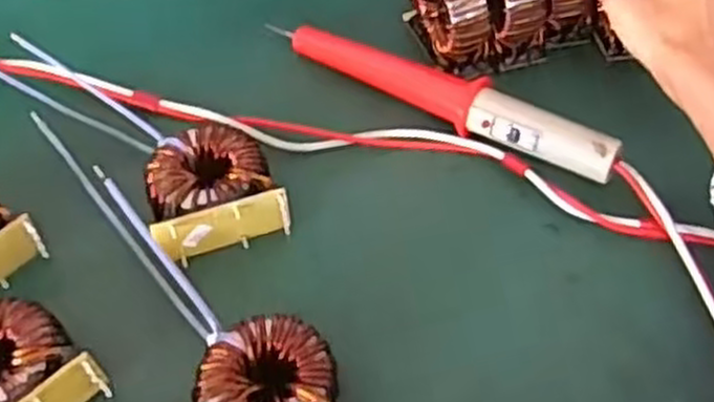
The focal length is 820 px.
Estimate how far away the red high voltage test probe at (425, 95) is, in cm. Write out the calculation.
Opposite edges: (272, 29), (621, 154)
True size ≈ 24.9 cm
Size in the image = √((621 - 272)² + (154 - 29)²) = 371 px
Distance from the camera = focal length · true size / size in the image = 820 · 24.9 / 371 = 55.0 cm
